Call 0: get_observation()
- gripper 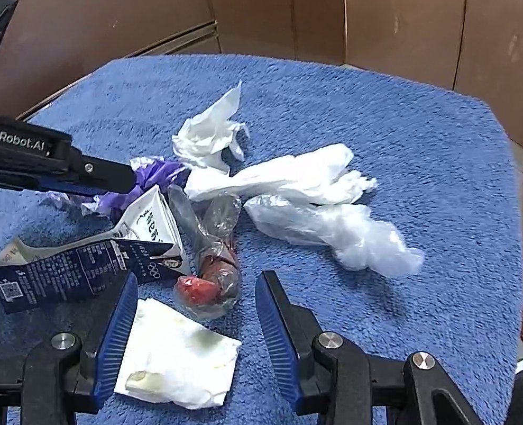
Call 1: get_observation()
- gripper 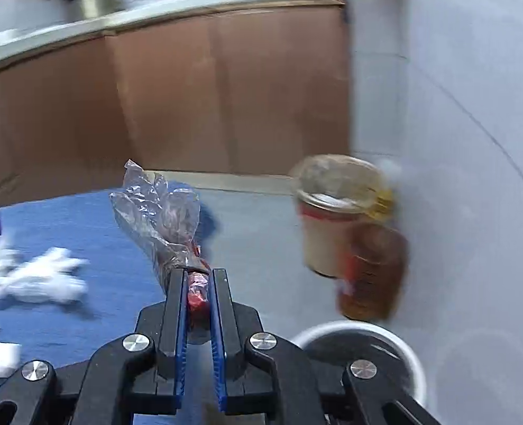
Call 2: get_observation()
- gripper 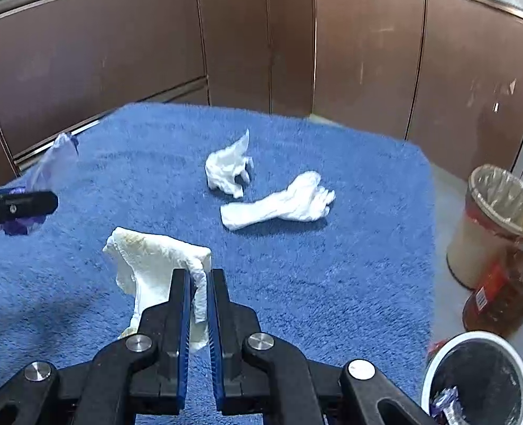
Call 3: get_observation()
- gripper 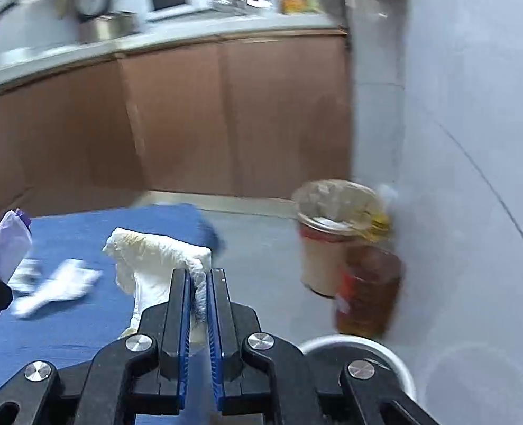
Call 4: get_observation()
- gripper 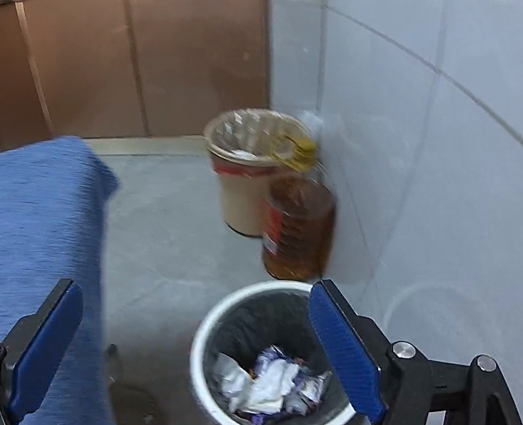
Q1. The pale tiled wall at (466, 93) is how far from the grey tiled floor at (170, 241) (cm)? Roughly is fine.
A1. 83 cm

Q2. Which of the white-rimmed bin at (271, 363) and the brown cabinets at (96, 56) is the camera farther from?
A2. the brown cabinets

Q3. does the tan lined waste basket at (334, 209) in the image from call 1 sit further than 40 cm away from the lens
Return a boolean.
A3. true

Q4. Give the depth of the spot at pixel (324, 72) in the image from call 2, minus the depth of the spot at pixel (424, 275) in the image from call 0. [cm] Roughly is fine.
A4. 107 cm

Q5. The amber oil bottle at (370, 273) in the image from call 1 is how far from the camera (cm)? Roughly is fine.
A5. 72 cm

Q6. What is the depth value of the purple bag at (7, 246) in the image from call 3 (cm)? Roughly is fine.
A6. 15 cm

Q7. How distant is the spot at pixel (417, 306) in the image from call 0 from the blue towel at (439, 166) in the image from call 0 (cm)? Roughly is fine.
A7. 13 cm

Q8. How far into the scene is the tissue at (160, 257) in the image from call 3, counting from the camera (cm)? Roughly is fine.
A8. 13 cm

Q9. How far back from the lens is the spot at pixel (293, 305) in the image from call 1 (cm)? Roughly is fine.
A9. 89 cm

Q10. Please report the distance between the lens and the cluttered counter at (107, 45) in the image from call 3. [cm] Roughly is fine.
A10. 105 cm

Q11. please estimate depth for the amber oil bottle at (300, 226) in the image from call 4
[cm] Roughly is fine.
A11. 70 cm

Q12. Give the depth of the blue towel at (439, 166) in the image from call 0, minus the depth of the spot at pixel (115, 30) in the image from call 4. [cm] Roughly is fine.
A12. -65 cm

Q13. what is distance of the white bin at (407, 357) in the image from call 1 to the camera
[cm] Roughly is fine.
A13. 46 cm

